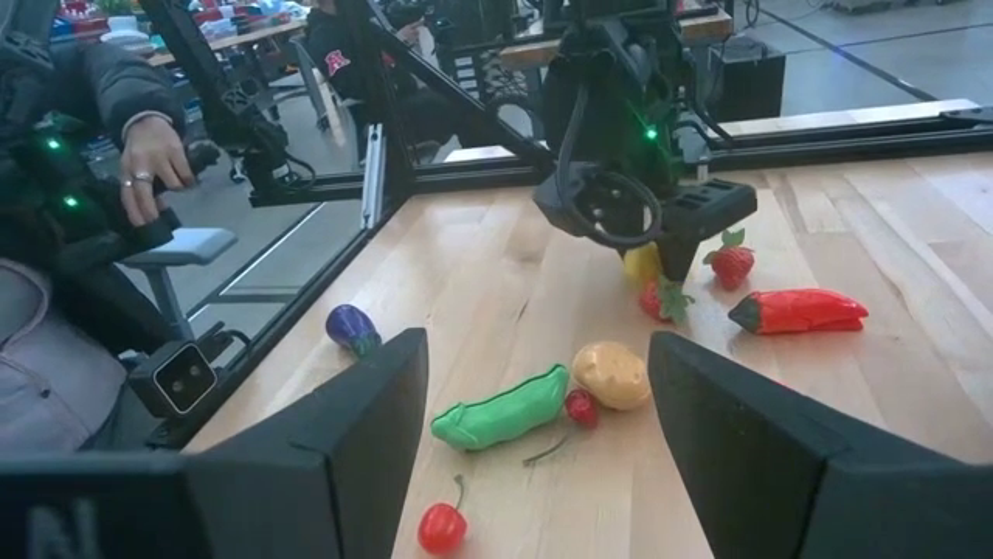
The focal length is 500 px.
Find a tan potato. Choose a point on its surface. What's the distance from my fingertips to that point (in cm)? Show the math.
Where the fingertips would meet: pixel (543, 361), depth ≈ 10.9 cm
Tan potato: pixel (608, 367), depth ≈ 32.2 cm
Forward = object depth - fingertip depth = 32.2 - 10.9 = 21.3 cm
Right of the fingertips ≈ 6.3 cm
Down from the fingertips ≈ 4.0 cm
Straight-line distance = sqrt(forward^2 + right^2 + down^2) = sqrt(21.3^2 + 6.3^2 + 4.0^2) = 22.6 cm
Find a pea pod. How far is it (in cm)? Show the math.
Pixel: (481, 424)
Edge pixels: (439, 439), (565, 390)
Apparent size = sqrt((565 - 439)^2 + (439 - 390)^2) = 135 px
True size ≈ 8.6 cm
Distance = focal length * true size / apparent size = 500 * 8.6 / 135 = 31.9 cm
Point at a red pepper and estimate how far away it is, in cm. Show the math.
Pixel: (787, 311)
Edge pixels: (797, 289), (798, 331)
Apparent size = sqrt((798 - 797)^2 + (331 - 289)^2) = 42 px
True size ≈ 3.0 cm
Distance = focal length * true size / apparent size = 500 * 3.0 / 42 = 35.7 cm
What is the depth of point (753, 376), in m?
0.080
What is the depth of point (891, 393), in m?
0.304
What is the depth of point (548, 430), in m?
0.329
